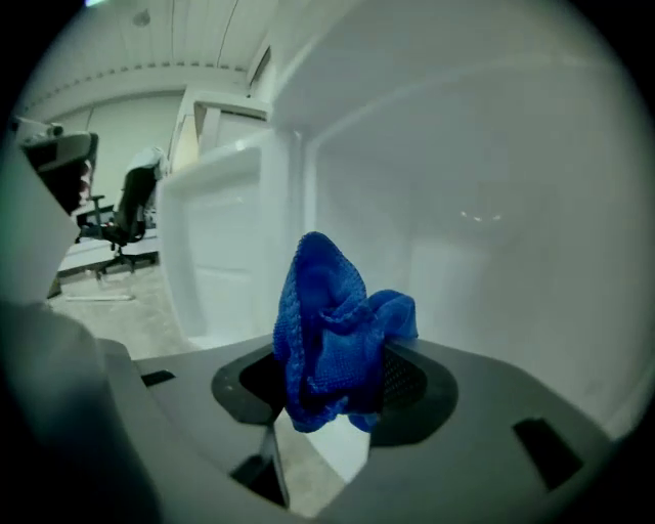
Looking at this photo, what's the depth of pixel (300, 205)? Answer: 0.144 m.
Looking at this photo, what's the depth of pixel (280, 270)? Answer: 0.156 m.
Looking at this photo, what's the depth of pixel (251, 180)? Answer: 0.179 m.
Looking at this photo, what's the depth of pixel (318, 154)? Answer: 0.125 m.
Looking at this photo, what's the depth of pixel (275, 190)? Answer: 0.142 m.
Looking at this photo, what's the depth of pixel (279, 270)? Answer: 0.157 m.
